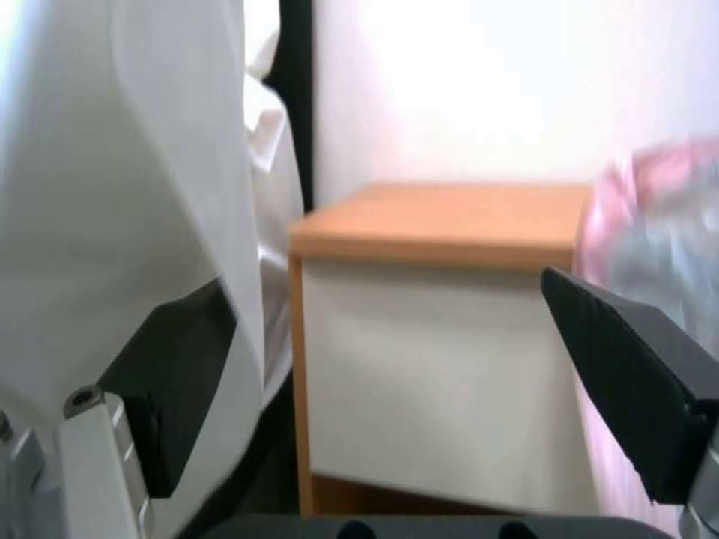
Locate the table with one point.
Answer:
(450, 224)

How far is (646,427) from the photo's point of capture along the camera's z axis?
0.079m

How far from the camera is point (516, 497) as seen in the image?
0.277m

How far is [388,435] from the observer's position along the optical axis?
29.3 centimetres

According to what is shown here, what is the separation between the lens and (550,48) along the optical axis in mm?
502

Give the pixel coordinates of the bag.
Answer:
[659, 217]

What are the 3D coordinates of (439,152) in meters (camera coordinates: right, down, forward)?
(0.122, -0.134, 0.563)

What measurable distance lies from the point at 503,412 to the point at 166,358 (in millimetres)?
243

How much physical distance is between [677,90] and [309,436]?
566mm

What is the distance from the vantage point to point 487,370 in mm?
261

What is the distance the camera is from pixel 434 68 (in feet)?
1.778

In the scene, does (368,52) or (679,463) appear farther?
(368,52)

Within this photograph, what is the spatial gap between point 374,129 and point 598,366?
0.519 metres

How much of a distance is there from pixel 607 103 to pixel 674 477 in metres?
0.547

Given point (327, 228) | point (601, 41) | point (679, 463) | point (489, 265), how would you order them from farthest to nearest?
point (601, 41) > point (327, 228) > point (489, 265) > point (679, 463)

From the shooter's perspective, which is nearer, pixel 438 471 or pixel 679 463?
pixel 679 463

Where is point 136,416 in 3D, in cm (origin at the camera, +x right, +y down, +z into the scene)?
(-4.6, 2.3, 7.5)

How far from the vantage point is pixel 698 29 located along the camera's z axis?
1.511 ft

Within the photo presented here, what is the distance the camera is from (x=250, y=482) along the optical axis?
1.432 ft
